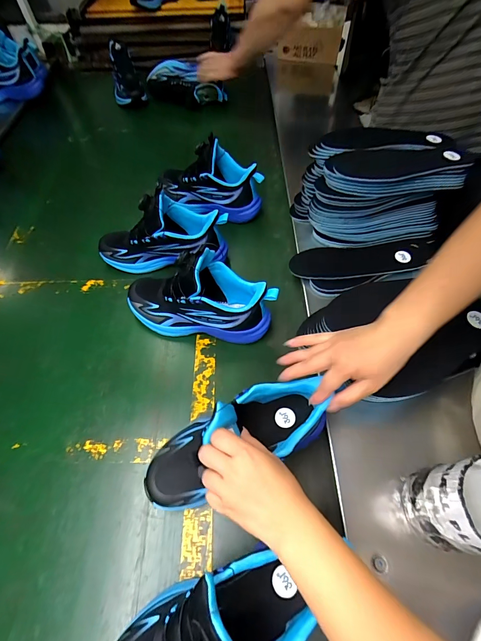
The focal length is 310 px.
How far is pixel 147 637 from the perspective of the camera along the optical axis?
0.979 ft

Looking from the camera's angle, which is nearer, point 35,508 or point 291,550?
point 291,550

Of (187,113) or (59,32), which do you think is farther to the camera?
(59,32)

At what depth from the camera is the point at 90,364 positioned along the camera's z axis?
0.512m

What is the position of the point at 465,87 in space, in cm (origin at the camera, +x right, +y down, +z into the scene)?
(43.6, -45.1, 60.7)

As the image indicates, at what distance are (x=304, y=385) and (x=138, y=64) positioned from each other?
4.478ft

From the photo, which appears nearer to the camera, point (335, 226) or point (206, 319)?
point (206, 319)

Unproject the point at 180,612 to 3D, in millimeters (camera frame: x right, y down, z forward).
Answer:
(-55, 268, 286)

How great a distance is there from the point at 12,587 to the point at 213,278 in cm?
46.2

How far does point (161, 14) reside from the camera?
1.095 m

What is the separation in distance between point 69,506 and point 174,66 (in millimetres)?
1070

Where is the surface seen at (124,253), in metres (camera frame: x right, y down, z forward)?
(-0.214, -0.124, 0.578)

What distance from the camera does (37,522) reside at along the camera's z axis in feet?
1.289

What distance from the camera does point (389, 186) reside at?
1.667ft

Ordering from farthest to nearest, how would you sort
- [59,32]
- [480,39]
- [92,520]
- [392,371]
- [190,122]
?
1. [59,32]
2. [190,122]
3. [480,39]
4. [92,520]
5. [392,371]

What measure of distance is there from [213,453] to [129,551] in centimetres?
20.1

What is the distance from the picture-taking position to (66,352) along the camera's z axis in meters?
0.524

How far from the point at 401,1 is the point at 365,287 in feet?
2.063

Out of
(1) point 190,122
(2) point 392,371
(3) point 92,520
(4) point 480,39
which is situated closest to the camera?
(2) point 392,371

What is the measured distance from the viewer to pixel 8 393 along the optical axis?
0.488 m

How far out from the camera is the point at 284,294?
23.56 inches

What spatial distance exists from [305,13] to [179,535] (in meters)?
1.326

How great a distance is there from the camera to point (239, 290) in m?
0.509
